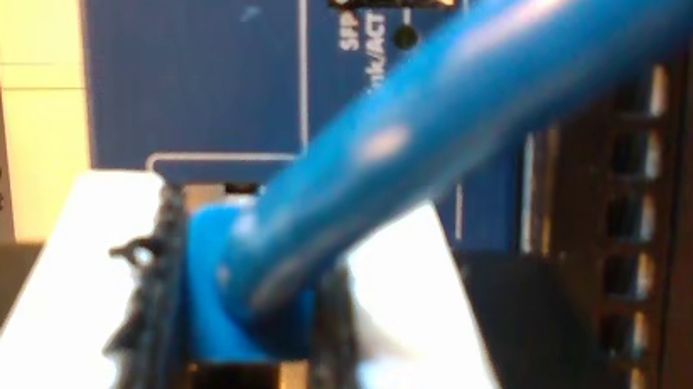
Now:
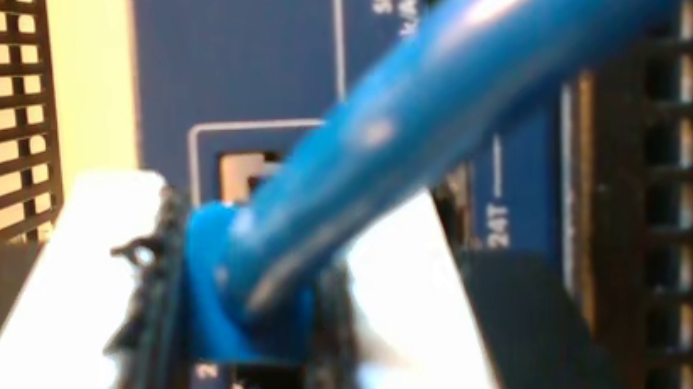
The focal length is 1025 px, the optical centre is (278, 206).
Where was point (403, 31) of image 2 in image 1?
[369, 69]
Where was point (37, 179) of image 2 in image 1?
out of view
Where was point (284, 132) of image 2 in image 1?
[245, 165]
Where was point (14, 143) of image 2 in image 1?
out of view
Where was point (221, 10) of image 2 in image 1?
[182, 40]
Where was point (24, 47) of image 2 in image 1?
out of view
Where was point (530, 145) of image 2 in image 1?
[491, 189]
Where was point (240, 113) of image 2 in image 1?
[199, 145]
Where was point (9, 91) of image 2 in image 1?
out of view
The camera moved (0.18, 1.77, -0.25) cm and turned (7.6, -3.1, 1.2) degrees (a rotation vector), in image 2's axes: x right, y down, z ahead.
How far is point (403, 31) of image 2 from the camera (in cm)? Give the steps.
Same point in image 1: (369, 69)
Lens distortion: small
Without the rotation = (369, 69) rotated by (-7.6, 3.1, -1.2) degrees = (423, 203)
Shift in y = 203 − 31 = 172 px
Pixels from centre = 203 − 206 = -3 px
Depth = (focal length × move down − pixels from centre × move ahead) / shift = (1025 × 1.77 − (-3) × (-0.25)) / 172 = (1814.25 − 0.75) / 172 = 1813.5 / 172 = 10.5 cm
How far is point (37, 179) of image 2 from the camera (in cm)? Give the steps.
Same point in image 1: out of view, so can't triangulate
Depth by eye ≈ 50.0 cm
